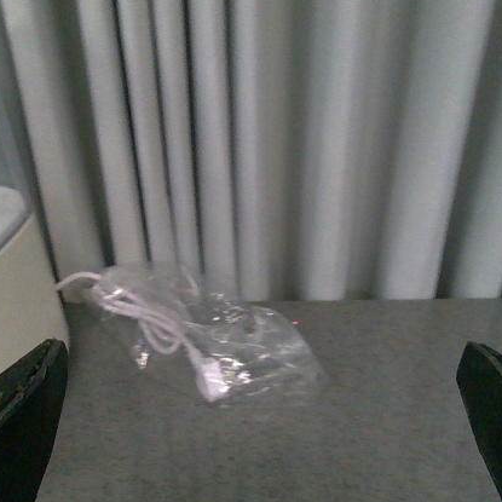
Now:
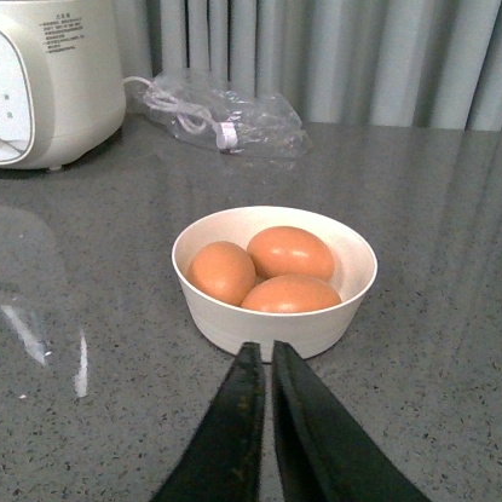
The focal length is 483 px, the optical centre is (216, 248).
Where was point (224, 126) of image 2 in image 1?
[207, 368]
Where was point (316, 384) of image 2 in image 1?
on the gripper
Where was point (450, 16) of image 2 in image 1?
[476, 173]
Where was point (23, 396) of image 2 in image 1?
out of view
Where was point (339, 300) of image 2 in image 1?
out of view
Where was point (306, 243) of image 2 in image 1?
out of view
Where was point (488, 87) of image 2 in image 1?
out of view
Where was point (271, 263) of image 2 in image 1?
out of view
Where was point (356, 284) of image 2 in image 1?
out of view
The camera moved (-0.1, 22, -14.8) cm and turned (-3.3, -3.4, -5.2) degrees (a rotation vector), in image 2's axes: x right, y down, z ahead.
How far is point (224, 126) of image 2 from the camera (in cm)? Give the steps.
Same point in image 1: (207, 368)
Lens distortion: small
Corrected for the turn = (207, 368) rotated by (3.3, 3.4, 5.2) degrees = (226, 339)
Shift in y = 339 - 126 = 213 px
Pixels from centre = 339 - 248 = 91 px
Depth = (focal length × move down - pixels from centre × move ahead) / shift = (483 × 22 - 91 × (-14.8)) / 213 = (10626 - (-1346.8)) / 213 = 11972.8 / 213 = 56.2 cm
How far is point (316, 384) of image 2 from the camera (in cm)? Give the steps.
Same point in image 1: it moves with the camera, so can't triangulate
Estimated depth ≈ 8.5 cm
